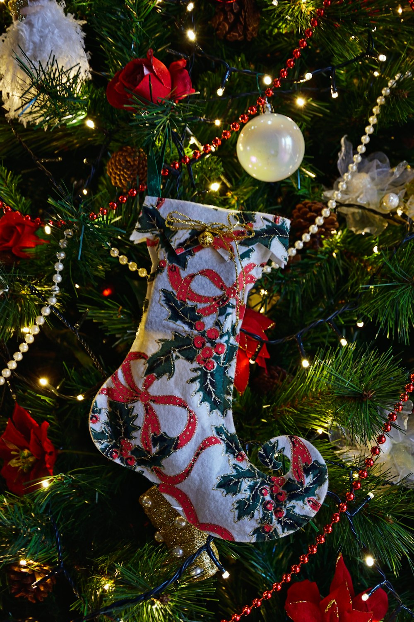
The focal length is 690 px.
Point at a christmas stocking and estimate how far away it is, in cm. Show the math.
Location: (199, 378)
Edge pixels: (179, 201), (224, 537)
Span in the image = sqrt((224 - 179)^2 + (537 - 201)^2) = 339 px
True span ≈ 28.3 cm
Distance = focal length * true span / span in the image = 690 * 28.3 / 339 = 57.6 cm
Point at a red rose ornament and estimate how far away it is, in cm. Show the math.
Location: (149, 82)
Edge pixels: (106, 89), (188, 75)
Span in the image = sqrt((188 - 106)^2 + (89 - 75)^2) = 83 px
True span ≈ 6.9 cm
Distance = focal length * true span / span in the image = 690 * 6.9 / 83 = 57.4 cm
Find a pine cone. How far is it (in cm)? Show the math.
Location: (308, 219)
Edge pixels: (296, 206), (324, 237)
Span in the image = sqrt((324 - 296)^2 + (237 - 206)^2) = 42 px
True span ≈ 4.2 cm
Distance = focal length * true span / span in the image = 690 * 4.2 / 42 = 69.0 cm
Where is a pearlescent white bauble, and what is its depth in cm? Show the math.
Location: (270, 147)
Edge pixels: (256, 178), (285, 116)
Span in the image = sqrt((285 - 256)^2 + (178 - 116)^2) = 68 px
True span ≈ 6.1 cm
Distance = focal length * true span / span in the image = 690 * 6.1 / 68 = 61.9 cm
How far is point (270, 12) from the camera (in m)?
0.658
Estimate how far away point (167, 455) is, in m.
0.570
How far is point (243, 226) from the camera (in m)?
0.583
